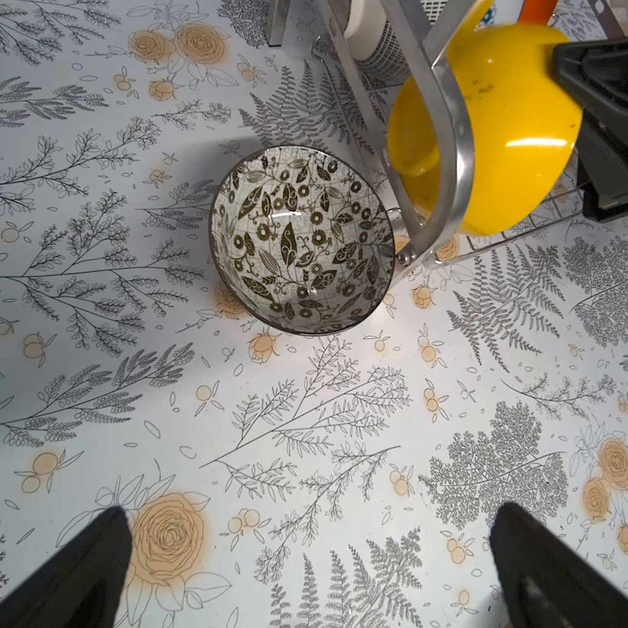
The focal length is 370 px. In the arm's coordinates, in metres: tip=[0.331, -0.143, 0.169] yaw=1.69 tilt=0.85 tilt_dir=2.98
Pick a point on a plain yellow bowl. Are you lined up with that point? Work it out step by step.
Plain yellow bowl: pixel (513, 130)
Going straight down, the gripper lands at: (234, 479)
Error right in the picture ≈ 0.103 m
Error up in the picture ≈ 0.149 m
Picture right, in the arm's axes = (cos(yaw), sin(yaw)) = (cos(1.69), sin(1.69)) = (-0.119, 0.993)
Picture up, in the arm's axes = (-sin(yaw), cos(yaw)) = (-0.993, -0.119)
Move = error right * picture right + error up * picture up = 0.103 * (-0.119, 0.993) + 0.149 * (-0.993, -0.119) = (-0.160, 0.085) m
New position = tip + move = (0.331, -0.143) + (-0.160, 0.085) = (0.171, -0.058) m
Length of the move = sqrt((-0.160)^2 + 0.085^2) = 0.181 m
Lined up (within 0.02 m)? 0.181 >= 0.02, so no
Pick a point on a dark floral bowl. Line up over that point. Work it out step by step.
Dark floral bowl: pixel (303, 241)
Going straight down, the gripper lands at: (234, 479)
Error right in the picture ≈ 0.040 m
Error up in the picture ≈ 0.153 m
Picture right, in the arm's axes = (cos(yaw), sin(yaw)) = (cos(1.69), sin(1.69)) = (-0.119, 0.993)
Picture up, in the arm's axes = (-sin(yaw), cos(yaw)) = (-0.993, -0.119)
Move = error right * picture right + error up * picture up = 0.040 * (-0.119, 0.993) + 0.153 * (-0.993, -0.119) = (-0.157, 0.022) m
New position = tip + move = (0.331, -0.143) + (-0.157, 0.022) = (0.174, -0.121) m
Length of the move = sqrt((-0.157)^2 + 0.022^2) = 0.159 m
Lined up before moving (within 0.02 m)? 0.159 >= 0.02, so no
